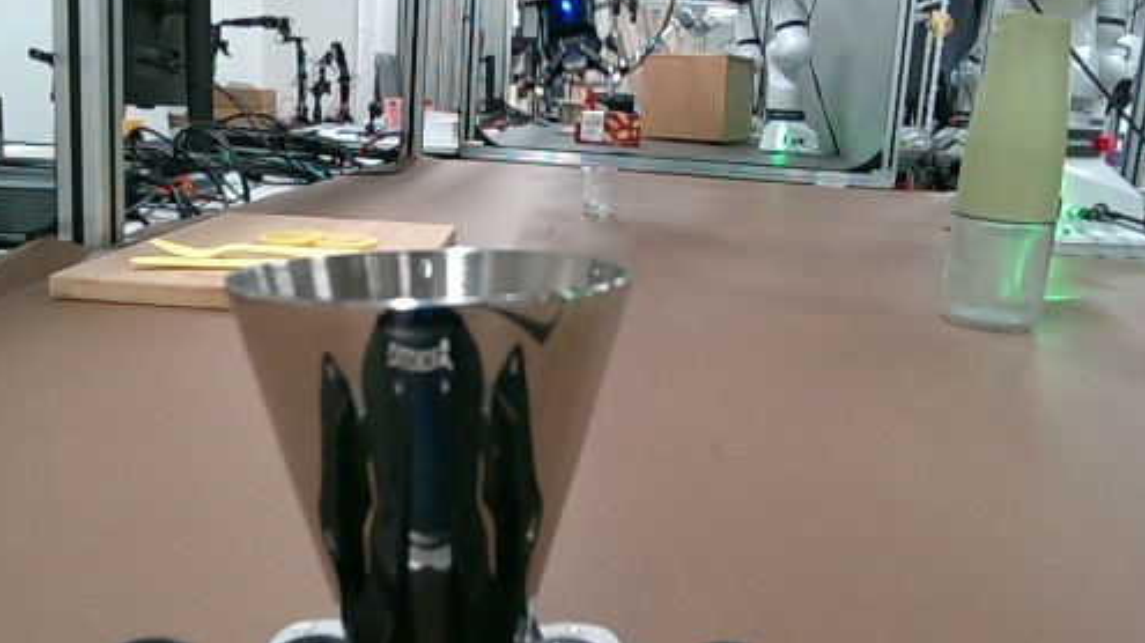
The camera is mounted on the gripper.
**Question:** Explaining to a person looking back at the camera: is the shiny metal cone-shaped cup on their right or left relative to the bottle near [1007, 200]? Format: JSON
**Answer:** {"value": "right"}

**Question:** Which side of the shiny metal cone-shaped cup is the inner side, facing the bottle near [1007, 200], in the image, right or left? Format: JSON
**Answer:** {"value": "right"}

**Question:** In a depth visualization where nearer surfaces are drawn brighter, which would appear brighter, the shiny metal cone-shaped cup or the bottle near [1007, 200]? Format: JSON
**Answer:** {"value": "the shiny metal cone-shaped cup"}

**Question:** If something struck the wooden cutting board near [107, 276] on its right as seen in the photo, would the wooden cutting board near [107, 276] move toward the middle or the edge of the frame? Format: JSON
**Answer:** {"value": "the edge"}

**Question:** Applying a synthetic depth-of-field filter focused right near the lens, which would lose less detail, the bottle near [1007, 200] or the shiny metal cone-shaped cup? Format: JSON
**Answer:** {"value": "the shiny metal cone-shaped cup"}

